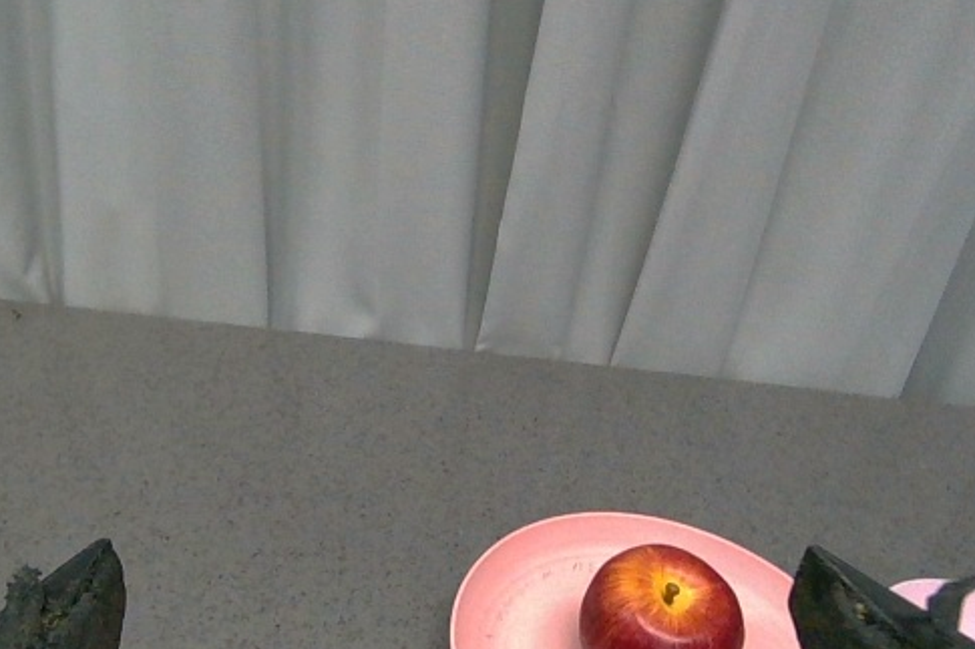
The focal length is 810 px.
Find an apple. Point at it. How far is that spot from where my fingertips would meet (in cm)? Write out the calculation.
Where the fingertips would meet: pixel (458, 569), depth ≈ 10.2 cm
Apple: pixel (662, 621), depth ≈ 38.7 cm
Ahead = object depth - fingertip depth = 38.7 - 10.2 = 28.5 cm
Right of the fingertips ≈ 12.8 cm
Down from the fingertips ≈ 7.7 cm
Straight-line distance = √(ahead² + right² + down²) = √(28.5² + 12.8² + 7.7²) = 32.2 cm
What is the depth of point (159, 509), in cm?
54.8
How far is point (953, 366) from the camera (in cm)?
73.6
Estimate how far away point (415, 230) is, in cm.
70.6
